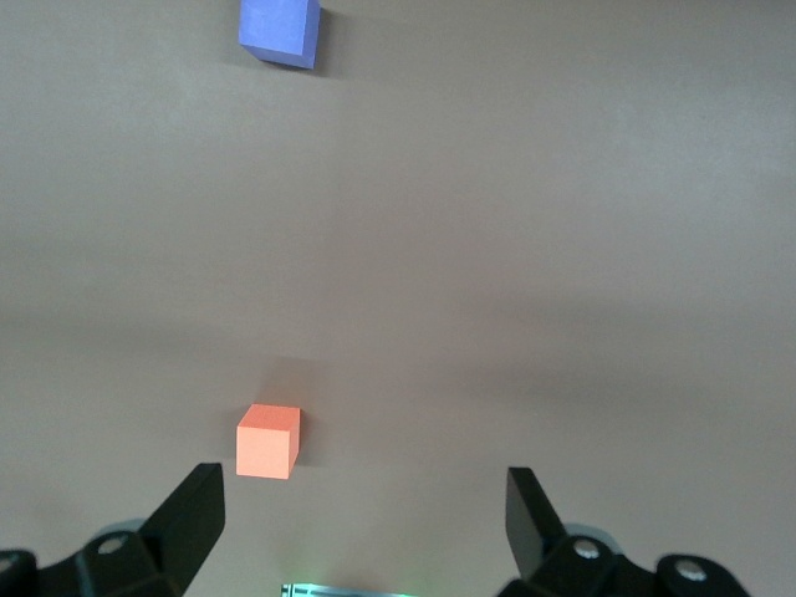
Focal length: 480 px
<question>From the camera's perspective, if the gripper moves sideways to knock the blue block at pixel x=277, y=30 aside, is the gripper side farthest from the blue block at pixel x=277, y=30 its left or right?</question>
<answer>right</answer>
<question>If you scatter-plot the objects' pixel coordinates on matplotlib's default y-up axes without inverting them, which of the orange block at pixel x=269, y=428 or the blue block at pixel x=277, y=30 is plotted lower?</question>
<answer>the blue block</answer>
